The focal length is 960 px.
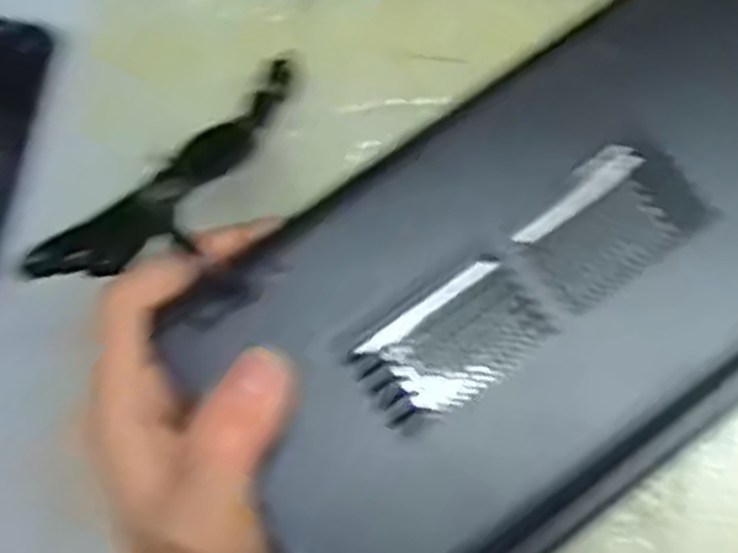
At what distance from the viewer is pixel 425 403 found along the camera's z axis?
0.304 m

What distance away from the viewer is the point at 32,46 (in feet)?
1.862

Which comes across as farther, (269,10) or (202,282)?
(269,10)

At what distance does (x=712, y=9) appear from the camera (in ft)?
1.011

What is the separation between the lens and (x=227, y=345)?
0.315 meters

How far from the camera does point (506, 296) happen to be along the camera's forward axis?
0.306 metres

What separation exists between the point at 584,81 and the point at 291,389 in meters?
0.139

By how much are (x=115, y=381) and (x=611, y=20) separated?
20.0 centimetres

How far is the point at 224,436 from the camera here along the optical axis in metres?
0.301

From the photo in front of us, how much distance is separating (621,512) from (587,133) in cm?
23.0

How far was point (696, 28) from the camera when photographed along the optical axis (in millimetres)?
309

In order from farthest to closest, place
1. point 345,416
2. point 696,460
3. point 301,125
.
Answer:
point 301,125 > point 696,460 > point 345,416

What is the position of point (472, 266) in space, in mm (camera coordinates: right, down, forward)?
(34, -3, 309)

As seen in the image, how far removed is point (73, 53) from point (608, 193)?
35.8cm

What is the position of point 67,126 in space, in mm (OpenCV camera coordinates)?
(-155, -81, 543)

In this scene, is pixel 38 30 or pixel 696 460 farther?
pixel 38 30

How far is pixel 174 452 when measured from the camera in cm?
30.6

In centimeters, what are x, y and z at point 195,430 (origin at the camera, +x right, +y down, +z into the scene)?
(-5.0, 4.5, 30.4)

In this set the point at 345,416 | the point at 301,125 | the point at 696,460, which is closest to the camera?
the point at 345,416

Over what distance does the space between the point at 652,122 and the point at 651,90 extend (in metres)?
0.011

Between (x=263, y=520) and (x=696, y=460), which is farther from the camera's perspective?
(x=696, y=460)

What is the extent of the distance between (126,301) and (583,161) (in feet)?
0.506

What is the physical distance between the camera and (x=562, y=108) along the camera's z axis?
0.315 m
